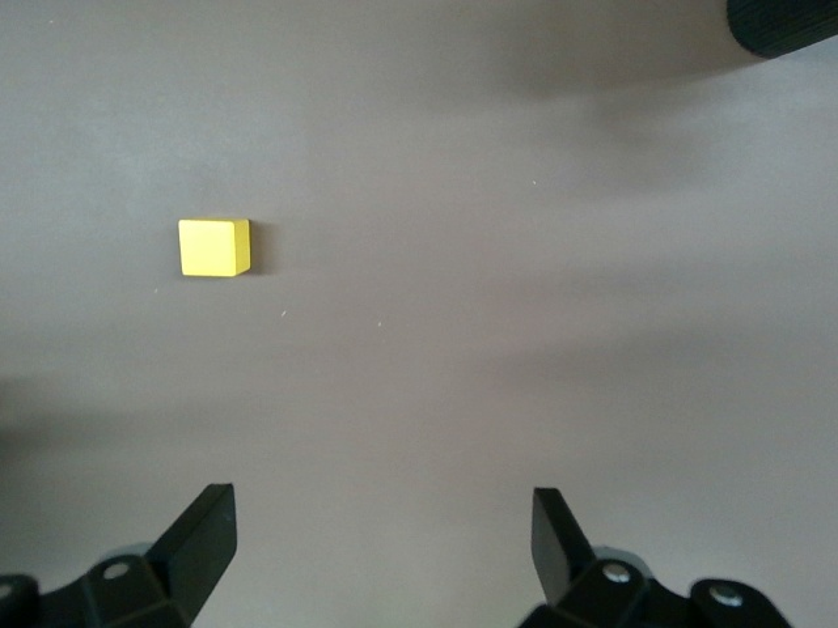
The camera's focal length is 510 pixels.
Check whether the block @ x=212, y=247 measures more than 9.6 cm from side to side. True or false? false
